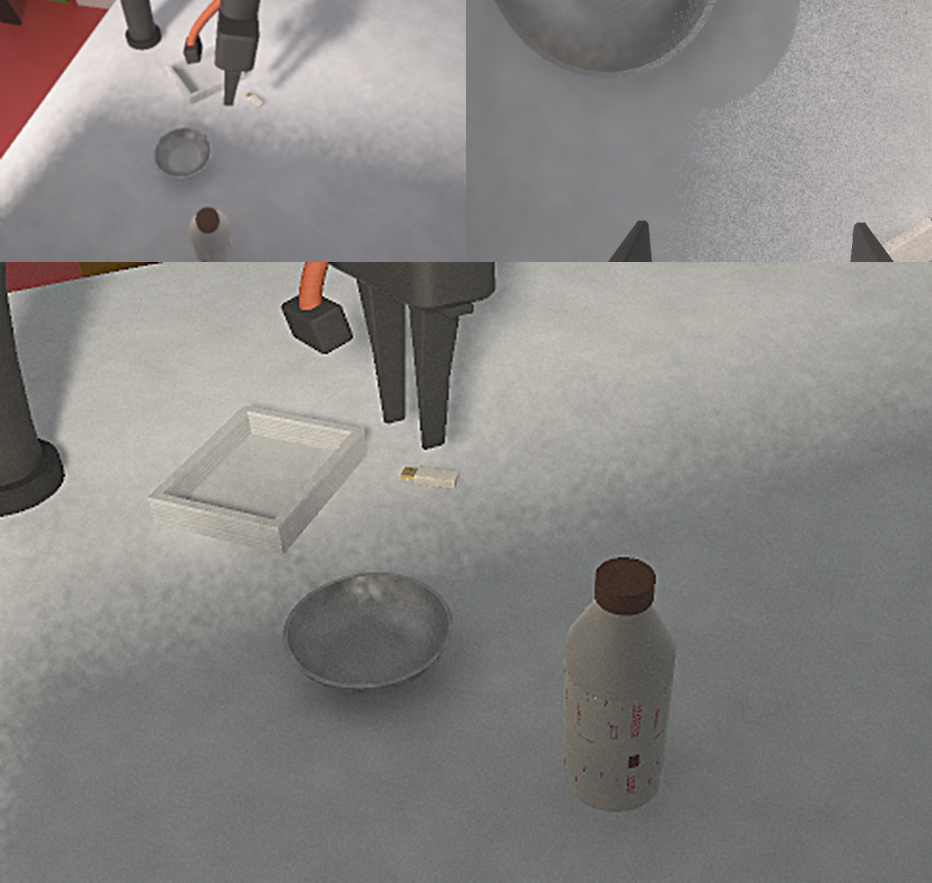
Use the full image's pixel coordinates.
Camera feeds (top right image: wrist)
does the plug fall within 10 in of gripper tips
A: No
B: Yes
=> B
